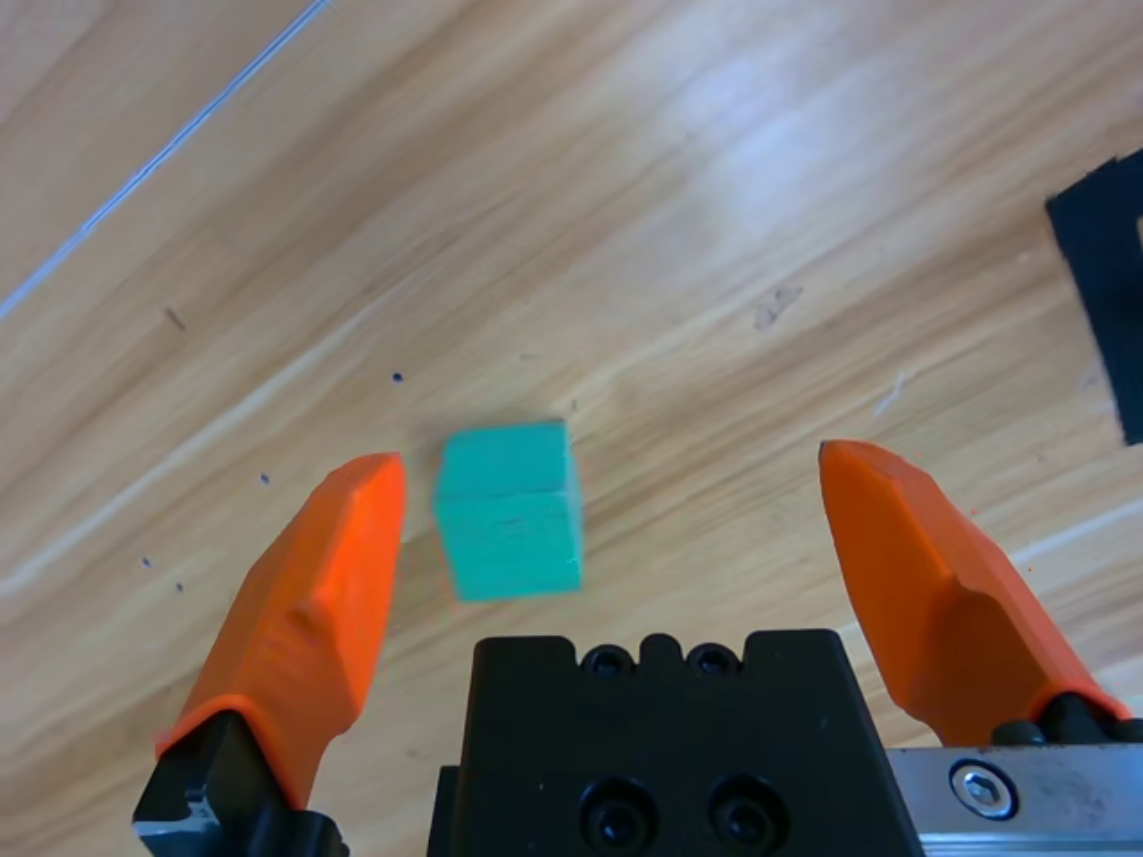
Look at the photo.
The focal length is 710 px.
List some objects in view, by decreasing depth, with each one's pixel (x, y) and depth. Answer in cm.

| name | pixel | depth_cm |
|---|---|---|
| teal cube | [508, 500] | 20.6 |
| black tape | [1095, 222] | 20.1 |

